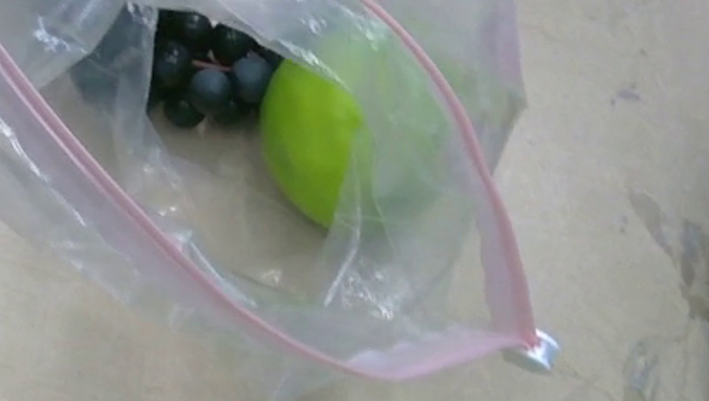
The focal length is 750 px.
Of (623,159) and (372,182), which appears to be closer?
(372,182)

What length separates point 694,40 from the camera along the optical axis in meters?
0.431

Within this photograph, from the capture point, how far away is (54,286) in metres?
0.289

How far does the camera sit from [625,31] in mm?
422

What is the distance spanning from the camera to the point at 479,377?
0.322m

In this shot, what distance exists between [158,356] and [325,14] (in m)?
0.163

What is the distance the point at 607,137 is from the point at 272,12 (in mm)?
250

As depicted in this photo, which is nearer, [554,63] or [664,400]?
[664,400]

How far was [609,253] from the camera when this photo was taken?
0.364 m

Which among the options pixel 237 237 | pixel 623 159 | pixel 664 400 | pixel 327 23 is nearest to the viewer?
pixel 327 23

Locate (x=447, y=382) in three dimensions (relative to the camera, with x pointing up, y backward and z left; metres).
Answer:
(-0.077, -0.317, -0.038)

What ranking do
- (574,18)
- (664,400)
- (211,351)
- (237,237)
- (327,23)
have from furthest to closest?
(574,18) > (664,400) > (237,237) > (211,351) > (327,23)

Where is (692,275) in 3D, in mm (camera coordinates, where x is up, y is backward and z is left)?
(-36, -371, -154)

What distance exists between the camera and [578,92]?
39.8 centimetres

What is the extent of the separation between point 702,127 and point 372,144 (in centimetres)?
25.2

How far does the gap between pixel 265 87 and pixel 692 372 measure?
0.739 feet

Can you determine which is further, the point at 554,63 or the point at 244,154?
the point at 554,63

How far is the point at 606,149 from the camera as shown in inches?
15.28

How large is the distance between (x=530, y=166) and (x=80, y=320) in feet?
0.714

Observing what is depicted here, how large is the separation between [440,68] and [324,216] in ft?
0.342

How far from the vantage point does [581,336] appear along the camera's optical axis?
0.343m

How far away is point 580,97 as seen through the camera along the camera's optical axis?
397 mm

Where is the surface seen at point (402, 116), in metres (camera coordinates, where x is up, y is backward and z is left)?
(0.022, -0.211, -0.012)
